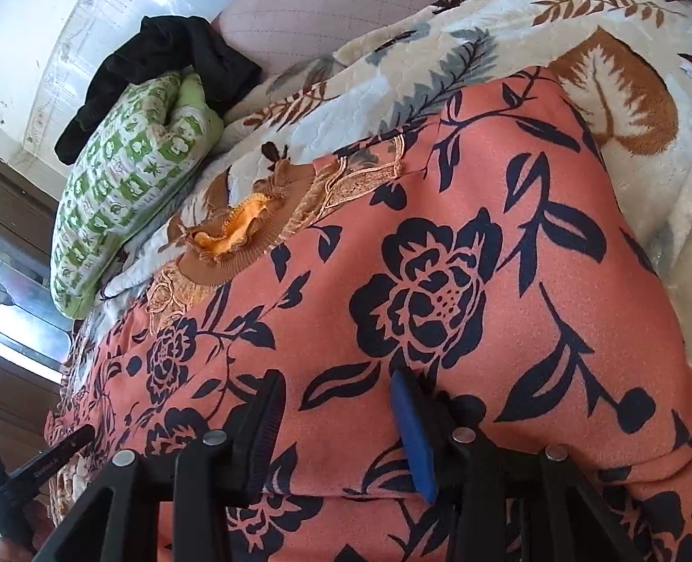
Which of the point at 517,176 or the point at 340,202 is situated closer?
the point at 517,176

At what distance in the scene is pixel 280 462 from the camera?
10.8cm

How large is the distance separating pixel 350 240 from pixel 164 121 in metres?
0.391

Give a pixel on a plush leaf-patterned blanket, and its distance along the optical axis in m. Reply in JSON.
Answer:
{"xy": [484, 43], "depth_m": 0.193}

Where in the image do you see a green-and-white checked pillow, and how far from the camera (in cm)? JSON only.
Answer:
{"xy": [124, 172], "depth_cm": 34.1}

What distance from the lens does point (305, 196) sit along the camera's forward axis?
0.210 meters

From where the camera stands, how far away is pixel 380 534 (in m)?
0.080

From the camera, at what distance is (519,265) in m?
0.093

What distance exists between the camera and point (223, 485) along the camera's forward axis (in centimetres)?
5.9

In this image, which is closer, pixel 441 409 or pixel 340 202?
pixel 441 409

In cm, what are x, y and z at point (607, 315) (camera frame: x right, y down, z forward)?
(7.1, 0.9, 6.4)

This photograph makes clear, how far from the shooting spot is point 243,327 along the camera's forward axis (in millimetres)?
164

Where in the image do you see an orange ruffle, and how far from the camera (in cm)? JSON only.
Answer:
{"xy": [237, 234], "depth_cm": 24.6}

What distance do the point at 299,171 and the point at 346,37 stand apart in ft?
0.840

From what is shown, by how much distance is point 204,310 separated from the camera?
19.9 centimetres

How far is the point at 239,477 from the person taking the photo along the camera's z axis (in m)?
0.062

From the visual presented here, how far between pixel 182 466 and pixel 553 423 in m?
0.097

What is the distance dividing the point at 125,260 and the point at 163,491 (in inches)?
21.91

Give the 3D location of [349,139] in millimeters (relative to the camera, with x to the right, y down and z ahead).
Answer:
(3, -112, 235)

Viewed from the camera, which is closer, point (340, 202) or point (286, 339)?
point (286, 339)
